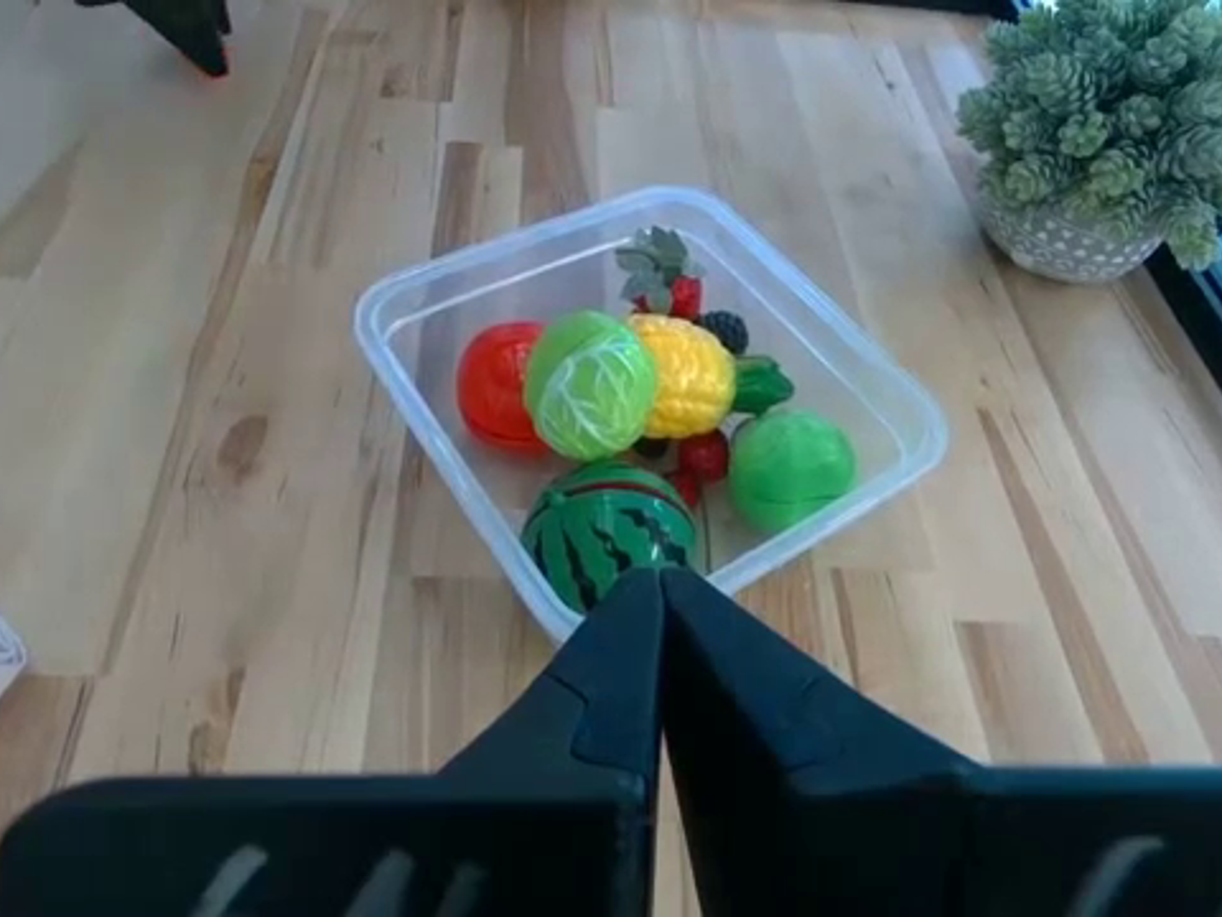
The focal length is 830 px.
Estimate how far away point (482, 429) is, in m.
0.349
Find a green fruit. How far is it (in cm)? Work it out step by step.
Location: (591, 373)
Edge pixels: (590, 312), (590, 459)
Apparent size = 459 - 312 = 147 px
Physical size ≈ 5.3 cm
Distance from the camera = focal length * physical size / apparent size = 830 * 5.3 / 147 = 29.9 cm
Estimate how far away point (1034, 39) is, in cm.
42.4
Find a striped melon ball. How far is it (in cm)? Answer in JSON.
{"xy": [609, 526], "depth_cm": 27.5}
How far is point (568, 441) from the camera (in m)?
0.292
